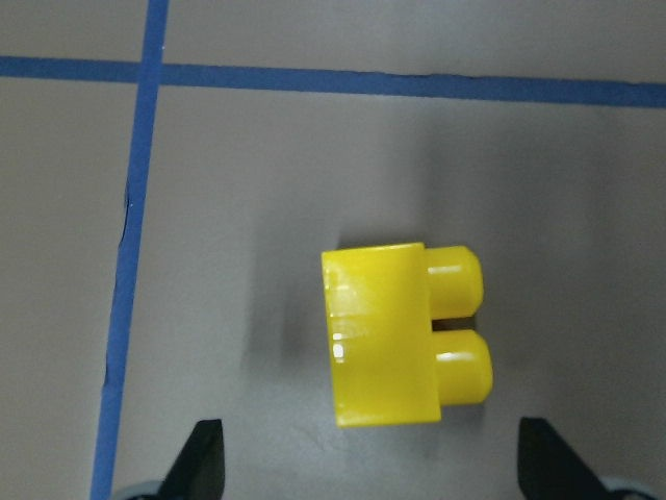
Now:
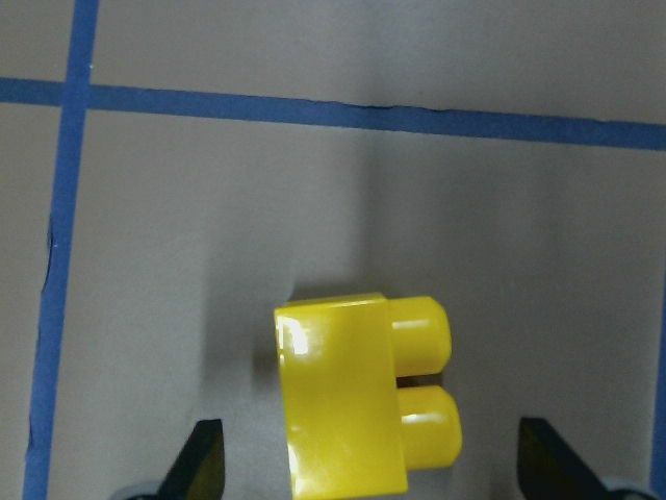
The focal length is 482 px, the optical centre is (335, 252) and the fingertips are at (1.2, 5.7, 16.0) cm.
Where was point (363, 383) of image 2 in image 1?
[400, 321]
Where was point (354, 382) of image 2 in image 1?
[392, 321]
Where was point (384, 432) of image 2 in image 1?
[420, 368]
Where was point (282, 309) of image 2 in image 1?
[329, 253]
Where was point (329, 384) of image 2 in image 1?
[369, 323]
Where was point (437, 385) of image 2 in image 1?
[470, 329]
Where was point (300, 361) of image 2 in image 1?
[343, 302]
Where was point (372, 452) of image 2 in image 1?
[408, 385]
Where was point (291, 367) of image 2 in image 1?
[336, 307]
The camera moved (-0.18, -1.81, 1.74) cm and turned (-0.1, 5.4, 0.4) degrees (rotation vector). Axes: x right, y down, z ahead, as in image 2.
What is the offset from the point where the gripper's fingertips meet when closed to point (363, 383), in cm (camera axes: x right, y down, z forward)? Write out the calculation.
Match in image 1: (400, 321)
Lens distortion: small
Corrected for the turn = (400, 321) rotated by (0.1, -5.4, -0.4) degrees = (355, 319)
Disparity in y = 319 − 383 = -64 px
Pixels from centre = 319 − 252 = 67 px
Depth = (focal length × move down − pixels from centre × move ahead) ÷ disparity = (482 × (-1.81) − 67 × 1.74) ÷ (-64) = (-872.42 − 116.58) ÷ (-64) = -989 ÷ (-64) = 15.5 cm
Right of the camera = (x − centre x) × depth ÷ focal length = (363 − 335) × 15.5 ÷ 482 = 0.9 cm
Down from the camera = (y − centre y) × depth ÷ focal length = (383 − 252) × 15.5 ÷ 482 = 4.2 cm
Offset = (right, down, depth) − fingertips = (0.9, 4.2, 15.5) − (1.2, 5.7, 16.0) = (-0.3, -1.5, -0.5) cm
Between the fingers? maybe
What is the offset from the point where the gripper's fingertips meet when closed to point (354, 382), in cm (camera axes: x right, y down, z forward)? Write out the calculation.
Match in image 1: (392, 321)
Lens distortion: small
Corrected for the turn = (392, 321) rotated by (0.1, -5.4, -0.4) degrees = (347, 319)
Disparity in y = 319 − 382 = -63 px
Pixels from centre = 319 − 252 = 67 px
Depth = (focal length × move down − pixels from centre × move ahead) ÷ disparity = (482 × (-1.81) − 67 × 1.74) ÷ (-63) = (-872.42 − 116.58) ÷ (-63) = -989 ÷ (-63) = 15.7 cm
Right of the camera = (x − centre x) × depth ÷ focal length = (354 − 335) × 15.7 ÷ 482 = 0.6 cm
Down from the camera = (y − centre y) × depth ÷ focal length = (382 − 252) × 15.7 ÷ 482 = 4.2 cm
Offset = (right, down, depth) − fingertips = (0.6, 4.2, 15.7) − (1.2, 5.7, 16.0) = (-0.6, -1.5, -0.3) cm
Between the fingers? maybe
